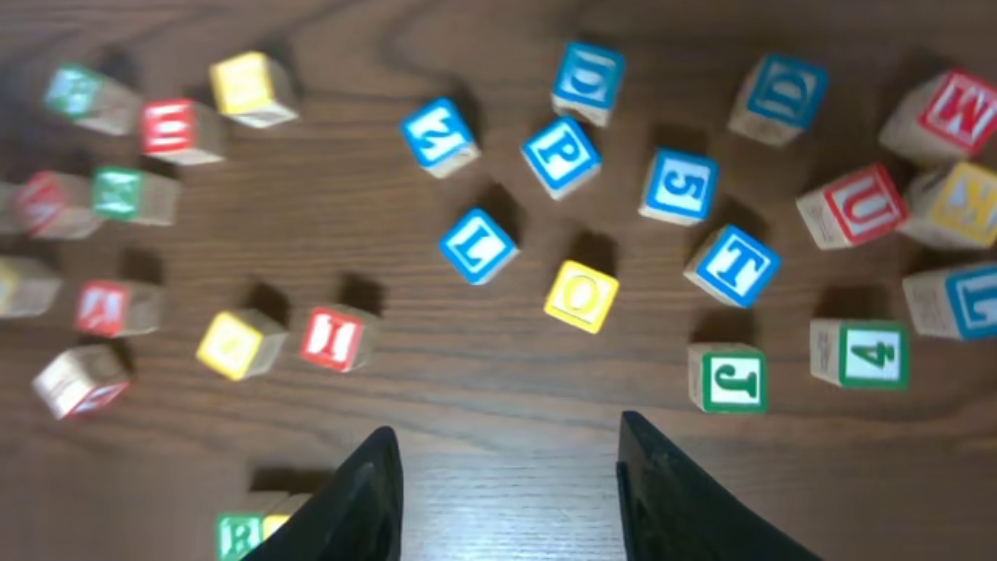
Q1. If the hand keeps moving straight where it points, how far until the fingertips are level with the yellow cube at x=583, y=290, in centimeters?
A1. 15.9 cm.

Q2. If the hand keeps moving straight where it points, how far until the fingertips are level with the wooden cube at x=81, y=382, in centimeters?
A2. 17.4 cm.

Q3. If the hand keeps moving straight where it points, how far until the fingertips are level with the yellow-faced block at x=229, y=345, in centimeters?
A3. 17.2 cm.

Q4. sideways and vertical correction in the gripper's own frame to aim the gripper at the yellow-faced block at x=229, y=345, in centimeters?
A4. Left 15.2 cm / down 8.3 cm.

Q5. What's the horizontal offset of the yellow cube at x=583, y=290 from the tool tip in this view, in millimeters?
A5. Right 44 mm.

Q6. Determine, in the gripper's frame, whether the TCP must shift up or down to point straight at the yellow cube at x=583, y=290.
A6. Down.

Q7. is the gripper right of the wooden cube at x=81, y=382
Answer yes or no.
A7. Yes.

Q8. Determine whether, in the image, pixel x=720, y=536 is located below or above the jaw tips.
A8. Below.

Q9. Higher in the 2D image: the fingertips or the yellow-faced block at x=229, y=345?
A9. The yellow-faced block at x=229, y=345.

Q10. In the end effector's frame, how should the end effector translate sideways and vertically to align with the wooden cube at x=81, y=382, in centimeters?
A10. Left 24.9 cm / down 11.1 cm.

